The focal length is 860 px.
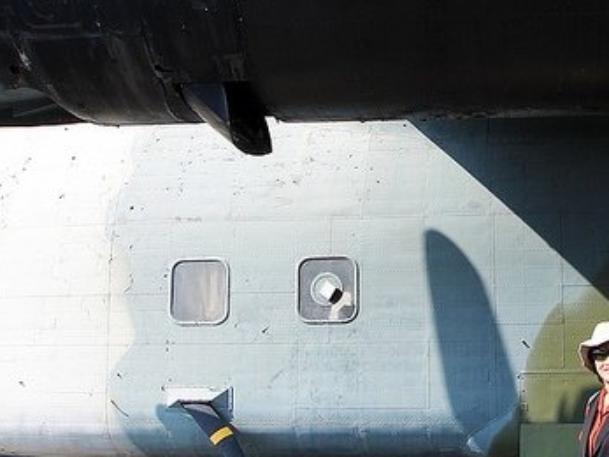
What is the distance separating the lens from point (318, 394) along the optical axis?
6992 millimetres

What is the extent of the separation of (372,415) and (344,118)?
131 inches

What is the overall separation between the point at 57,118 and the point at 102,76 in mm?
1114

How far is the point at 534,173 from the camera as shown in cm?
681

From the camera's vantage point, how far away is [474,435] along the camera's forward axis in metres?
6.66

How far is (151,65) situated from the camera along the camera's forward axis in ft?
13.1

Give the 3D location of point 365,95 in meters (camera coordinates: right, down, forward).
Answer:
(0.29, -0.59, 3.96)

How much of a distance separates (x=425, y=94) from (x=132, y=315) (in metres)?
4.43

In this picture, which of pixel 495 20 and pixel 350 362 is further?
pixel 350 362

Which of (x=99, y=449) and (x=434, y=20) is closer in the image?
(x=434, y=20)

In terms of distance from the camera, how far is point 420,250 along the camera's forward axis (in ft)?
22.9

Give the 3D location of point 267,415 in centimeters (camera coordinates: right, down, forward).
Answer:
(-30, 154, 708)

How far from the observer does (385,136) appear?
7401 millimetres

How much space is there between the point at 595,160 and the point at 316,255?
2.38 m

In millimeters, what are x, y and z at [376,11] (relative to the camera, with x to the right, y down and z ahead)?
(305, -890, 3634)

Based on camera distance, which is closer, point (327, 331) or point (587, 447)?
point (587, 447)

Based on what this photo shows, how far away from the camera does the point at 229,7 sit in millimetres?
3765

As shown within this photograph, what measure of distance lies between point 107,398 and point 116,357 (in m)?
0.35

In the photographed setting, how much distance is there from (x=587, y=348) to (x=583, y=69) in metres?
1.34

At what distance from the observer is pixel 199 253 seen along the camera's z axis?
7522 mm

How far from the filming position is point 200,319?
24.3 feet
